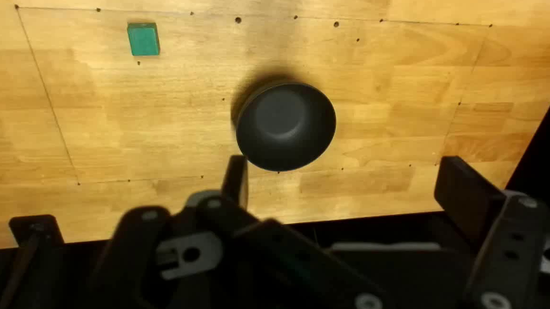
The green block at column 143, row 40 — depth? Its depth is about 43.4 cm.
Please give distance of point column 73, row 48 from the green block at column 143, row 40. It comes to 9.2 cm.
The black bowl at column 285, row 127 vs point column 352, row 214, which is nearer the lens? Looks like the black bowl at column 285, row 127.
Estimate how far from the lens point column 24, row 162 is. I'd say 51.3 cm.
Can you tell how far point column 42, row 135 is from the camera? Around 49.6 cm.
